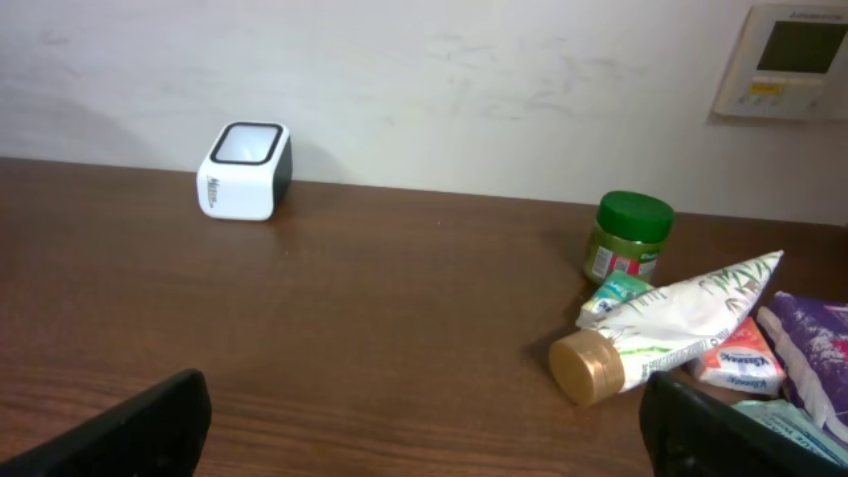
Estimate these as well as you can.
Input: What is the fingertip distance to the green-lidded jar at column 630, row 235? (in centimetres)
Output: ~36.3 cm.
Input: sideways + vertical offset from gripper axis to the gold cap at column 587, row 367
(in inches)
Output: Right by 4.3 in; down by 4.9 in.
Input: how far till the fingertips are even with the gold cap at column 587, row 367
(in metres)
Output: ~0.152 m.
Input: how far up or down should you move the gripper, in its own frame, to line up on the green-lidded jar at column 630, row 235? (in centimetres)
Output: Down by 9.3 cm.
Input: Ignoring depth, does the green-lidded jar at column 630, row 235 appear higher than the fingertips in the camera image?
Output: Yes.
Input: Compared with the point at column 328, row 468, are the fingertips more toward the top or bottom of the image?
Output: Top.
